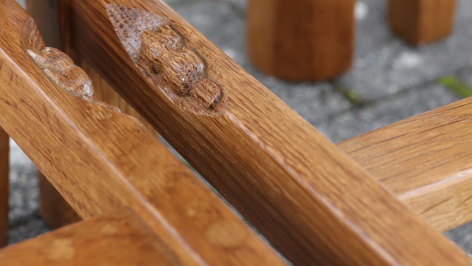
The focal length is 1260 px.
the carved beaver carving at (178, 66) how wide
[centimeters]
about 1.8 centimeters
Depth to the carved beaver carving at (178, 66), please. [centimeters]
about 50.6 centimeters
